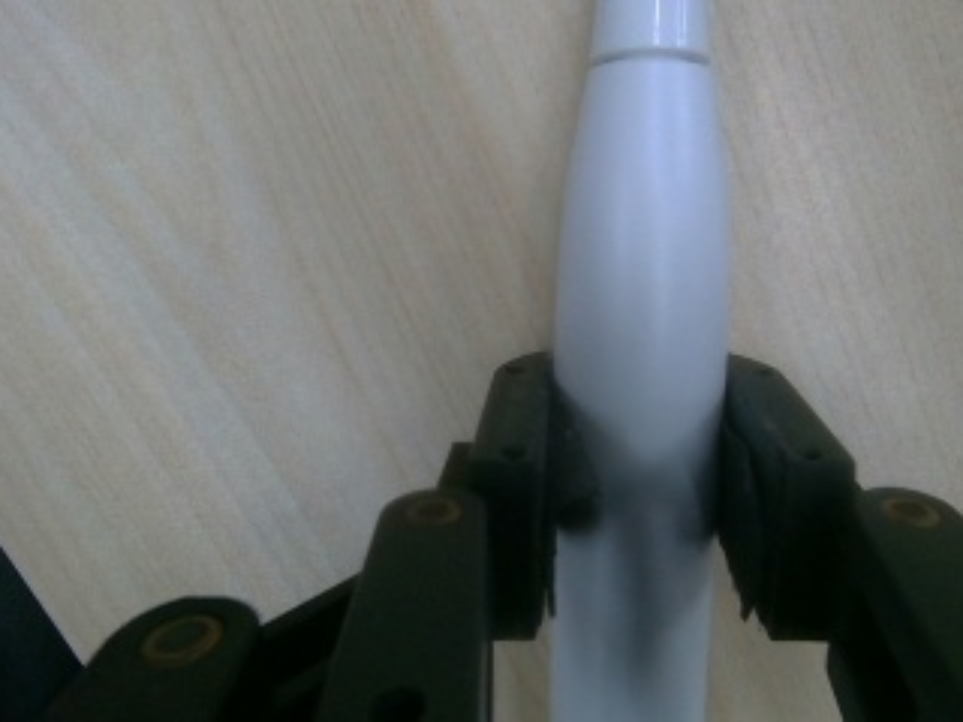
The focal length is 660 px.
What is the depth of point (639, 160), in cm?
8.2
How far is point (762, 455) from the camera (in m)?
0.080
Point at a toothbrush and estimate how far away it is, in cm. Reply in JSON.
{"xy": [639, 317], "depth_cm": 8.4}
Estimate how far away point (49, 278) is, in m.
0.114
